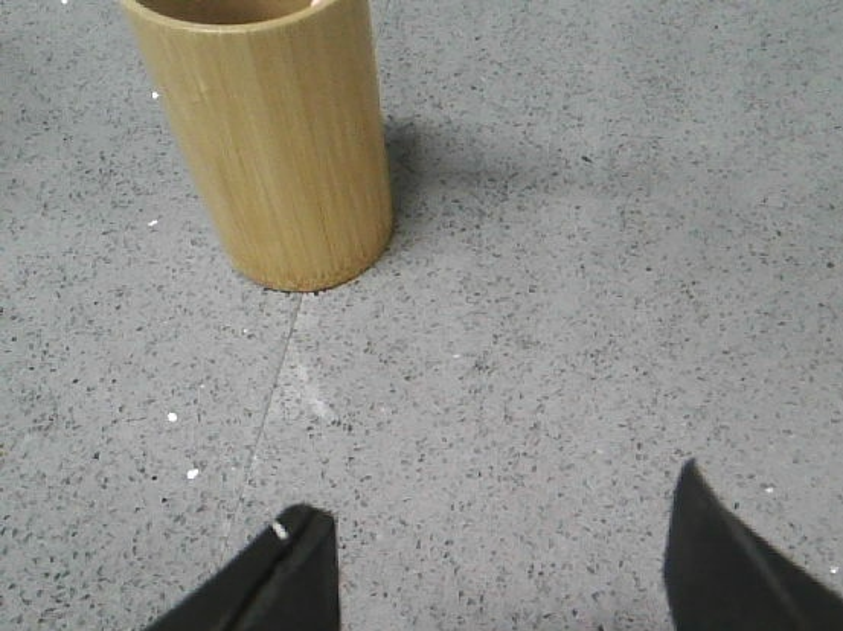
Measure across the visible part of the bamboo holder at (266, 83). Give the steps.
Physical span ≈ 7.5 cm
Opposite edges: (182, 149), (381, 126)
Apparent span = √((381 − 182)² + (149 − 126)²) = 200 px
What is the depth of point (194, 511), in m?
0.282
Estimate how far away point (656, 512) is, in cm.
28.2
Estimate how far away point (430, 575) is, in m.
0.270
